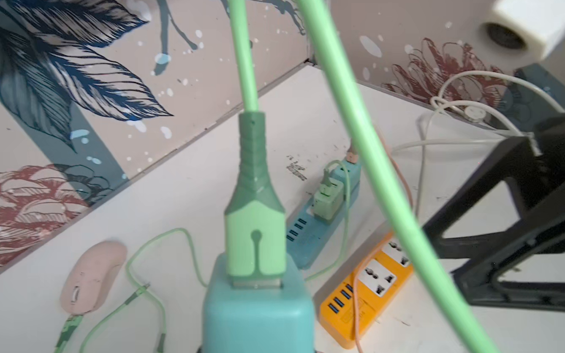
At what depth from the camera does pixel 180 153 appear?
1.871 feet

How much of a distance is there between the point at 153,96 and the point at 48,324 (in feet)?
1.283

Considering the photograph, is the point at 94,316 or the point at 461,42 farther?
the point at 461,42

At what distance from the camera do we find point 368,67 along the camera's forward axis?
74.4 cm

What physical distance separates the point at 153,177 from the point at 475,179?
1.651 ft

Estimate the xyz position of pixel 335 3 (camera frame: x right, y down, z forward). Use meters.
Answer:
(0.119, -0.378, 0.713)

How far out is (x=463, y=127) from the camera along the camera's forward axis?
559 millimetres

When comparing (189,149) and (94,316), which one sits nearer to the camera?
(94,316)

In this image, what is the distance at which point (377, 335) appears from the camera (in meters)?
0.332

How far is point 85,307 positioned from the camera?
346 millimetres

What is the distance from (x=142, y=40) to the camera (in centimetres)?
48.9

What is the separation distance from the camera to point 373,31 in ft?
2.249

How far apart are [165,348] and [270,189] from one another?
358 millimetres

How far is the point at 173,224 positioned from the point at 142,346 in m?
0.175

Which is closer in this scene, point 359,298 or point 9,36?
point 359,298

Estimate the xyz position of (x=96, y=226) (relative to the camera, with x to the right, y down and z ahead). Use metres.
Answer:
(-0.322, 0.082, 0.457)

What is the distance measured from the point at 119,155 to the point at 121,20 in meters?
0.219

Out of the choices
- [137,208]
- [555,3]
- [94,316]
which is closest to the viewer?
[555,3]

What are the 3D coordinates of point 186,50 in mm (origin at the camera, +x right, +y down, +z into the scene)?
(-191, -228, 555)

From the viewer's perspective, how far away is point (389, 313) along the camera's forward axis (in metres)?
0.347

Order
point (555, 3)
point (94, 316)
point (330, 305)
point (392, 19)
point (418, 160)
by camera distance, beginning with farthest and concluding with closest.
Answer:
point (392, 19), point (418, 160), point (94, 316), point (330, 305), point (555, 3)

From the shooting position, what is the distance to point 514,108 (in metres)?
0.574

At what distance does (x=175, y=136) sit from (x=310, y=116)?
0.293 m
